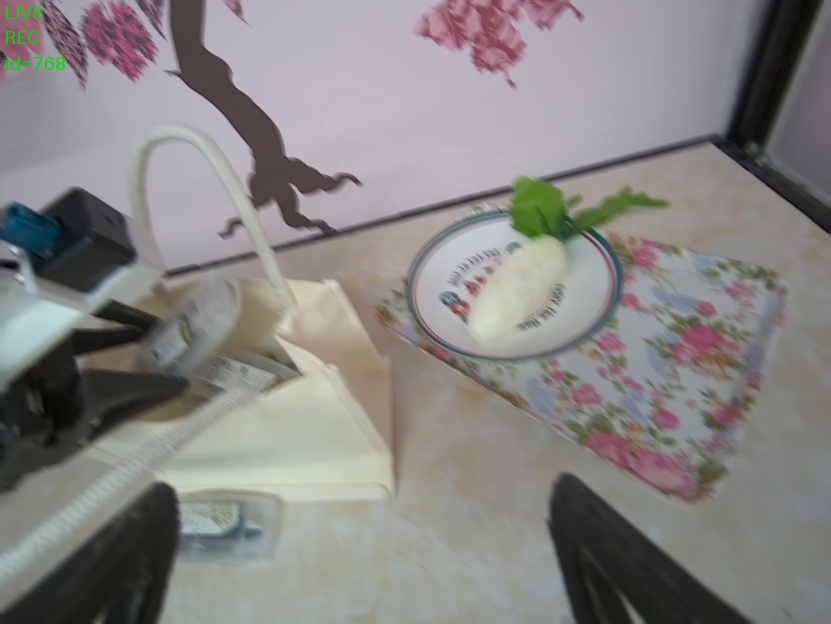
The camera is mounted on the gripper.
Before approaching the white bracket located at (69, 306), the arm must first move 13.4 cm to the left and 0.3 cm up.
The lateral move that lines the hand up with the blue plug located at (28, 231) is 13.6 cm to the left.
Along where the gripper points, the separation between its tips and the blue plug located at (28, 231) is 8.1 cm.
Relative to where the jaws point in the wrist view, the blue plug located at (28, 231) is 3.8 cm up.
